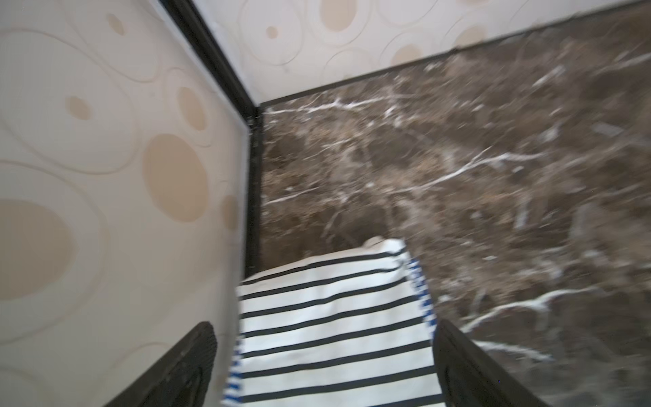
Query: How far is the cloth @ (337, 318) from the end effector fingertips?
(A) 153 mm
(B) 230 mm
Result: A
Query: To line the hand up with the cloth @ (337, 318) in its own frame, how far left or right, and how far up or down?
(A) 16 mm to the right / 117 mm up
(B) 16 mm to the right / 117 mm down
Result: B
